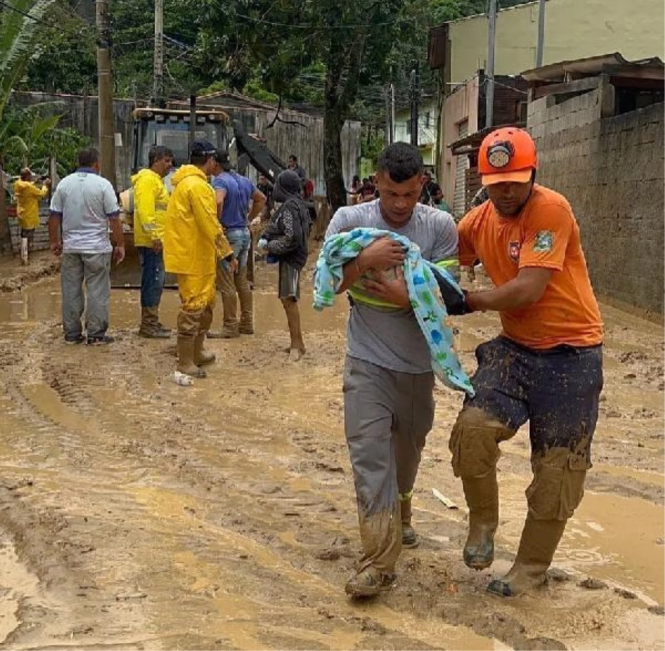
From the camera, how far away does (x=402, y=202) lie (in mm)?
3895

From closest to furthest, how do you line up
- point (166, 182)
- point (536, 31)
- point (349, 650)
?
point (349, 650) → point (166, 182) → point (536, 31)

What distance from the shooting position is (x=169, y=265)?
26.2ft

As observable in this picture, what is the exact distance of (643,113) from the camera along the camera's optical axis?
12.1m

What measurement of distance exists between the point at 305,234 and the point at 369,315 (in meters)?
5.26

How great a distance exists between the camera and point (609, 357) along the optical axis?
966 cm

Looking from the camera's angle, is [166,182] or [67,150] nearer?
[166,182]

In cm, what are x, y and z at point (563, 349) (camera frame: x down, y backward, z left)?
(9, -386, -89)

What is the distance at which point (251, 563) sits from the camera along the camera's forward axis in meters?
4.29

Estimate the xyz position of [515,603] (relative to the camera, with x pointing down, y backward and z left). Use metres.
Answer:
(1.09, -3.92, -0.72)

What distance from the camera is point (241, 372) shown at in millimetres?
8641

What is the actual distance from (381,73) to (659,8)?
356 inches

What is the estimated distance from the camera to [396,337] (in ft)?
13.0

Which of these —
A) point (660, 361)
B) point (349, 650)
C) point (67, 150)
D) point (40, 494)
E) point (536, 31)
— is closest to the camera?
point (349, 650)

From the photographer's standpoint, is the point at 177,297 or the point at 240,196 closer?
the point at 240,196

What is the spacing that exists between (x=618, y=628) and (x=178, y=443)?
11.0 ft

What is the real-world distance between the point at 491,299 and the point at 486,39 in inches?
1256

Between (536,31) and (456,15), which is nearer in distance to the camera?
(536,31)

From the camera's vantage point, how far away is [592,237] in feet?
46.1

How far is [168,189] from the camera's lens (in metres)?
11.4

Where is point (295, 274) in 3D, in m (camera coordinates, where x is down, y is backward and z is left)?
(-0.45, -8.95, 0.33)

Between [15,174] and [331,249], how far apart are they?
21.6m

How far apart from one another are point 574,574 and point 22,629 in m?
2.26
